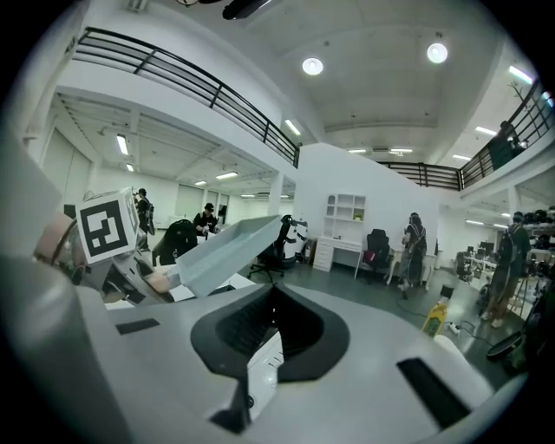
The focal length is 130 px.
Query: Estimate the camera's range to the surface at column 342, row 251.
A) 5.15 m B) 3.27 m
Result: B) 3.27 m
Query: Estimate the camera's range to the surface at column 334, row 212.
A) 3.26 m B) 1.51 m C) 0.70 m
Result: A) 3.26 m
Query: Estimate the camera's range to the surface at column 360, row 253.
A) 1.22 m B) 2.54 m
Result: B) 2.54 m
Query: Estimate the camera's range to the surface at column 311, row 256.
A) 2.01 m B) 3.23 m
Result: B) 3.23 m
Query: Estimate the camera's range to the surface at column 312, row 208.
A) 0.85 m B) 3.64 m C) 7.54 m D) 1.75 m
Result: B) 3.64 m
